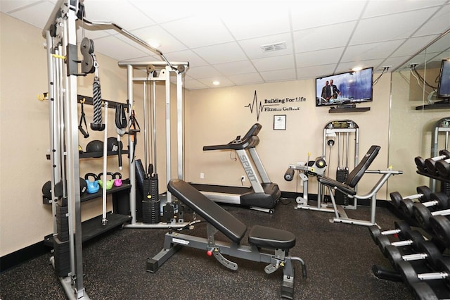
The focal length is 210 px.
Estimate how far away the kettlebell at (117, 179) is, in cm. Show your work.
Edges: (117, 172), (117, 186)
Physical size ≈ 19.3 cm
Apparent size = 186 - 172 = 14 px
Distance from the camera = focal length × physical size / apparent size = 210 × 19.3 / 14 = 289.5 cm
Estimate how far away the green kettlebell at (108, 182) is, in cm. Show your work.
Edges: (108, 172), (108, 190)
Physical size ≈ 23.0 cm
Apparent size = 190 - 172 = 18 px
Distance from the camera = focal length × physical size / apparent size = 210 × 23.0 / 18 = 268.3 cm
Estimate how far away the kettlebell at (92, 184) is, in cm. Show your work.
Edges: (90, 172), (93, 193)
Physical size ≈ 24.6 cm
Apparent size = √((93 - 90)² + (193 - 172)²) = 21 px
Distance from the camera = focal length × physical size / apparent size = 210 × 24.6 / 21 = 246.0 cm
